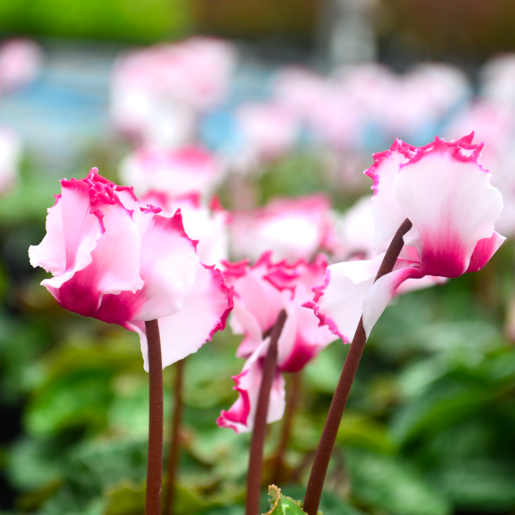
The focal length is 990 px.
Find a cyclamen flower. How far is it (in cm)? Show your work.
Pixel: (434, 219)
Opposite edges: (332, 329), (482, 145)
Span in pixels = √((482 - 332)² + (329 - 145)²) = 237 px
Actual span ≈ 6.8 cm
Distance from the camera = focal length × actual span / span in pixels = 990 × 6.8 / 237 = 28.4 cm
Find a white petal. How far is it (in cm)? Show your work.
Pixel: (446, 210)
Opposite edges: (435, 143), (455, 276)
Span in pixels = √((455 - 435)² + (276 - 143)²) = 134 px
Actual span ≈ 3.8 cm
Distance from the camera = focal length × actual span / span in pixels = 990 × 3.8 / 134 = 28.1 cm
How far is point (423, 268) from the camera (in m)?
0.296
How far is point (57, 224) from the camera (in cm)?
29.1
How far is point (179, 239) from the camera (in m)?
0.287
